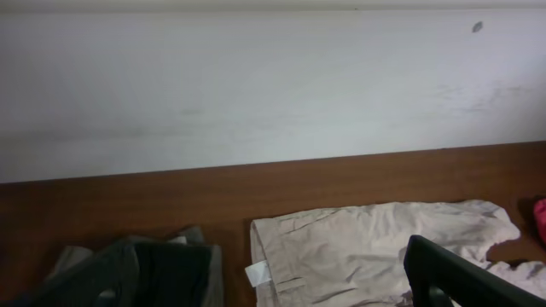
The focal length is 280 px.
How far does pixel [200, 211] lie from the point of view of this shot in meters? 0.589 m
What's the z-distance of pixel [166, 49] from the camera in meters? 0.449 m
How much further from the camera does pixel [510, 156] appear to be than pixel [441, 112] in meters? 0.099 m
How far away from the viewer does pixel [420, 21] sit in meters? 0.474 m
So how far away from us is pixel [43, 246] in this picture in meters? 0.521 m
